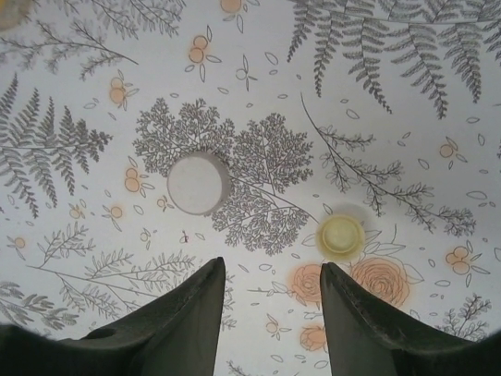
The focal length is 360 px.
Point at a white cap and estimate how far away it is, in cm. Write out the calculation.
Pixel: (199, 183)
Endpoints: (176, 206), (221, 161)
Size in pixels = √((221 - 176)² + (206 - 161)²) = 64 px
True size ≈ 4.1 cm
Depth = focal length × true size / size in pixels = 360 × 4.1 / 64 = 23.1 cm
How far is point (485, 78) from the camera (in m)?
0.20
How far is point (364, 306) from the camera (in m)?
0.09
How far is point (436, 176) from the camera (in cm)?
21.5
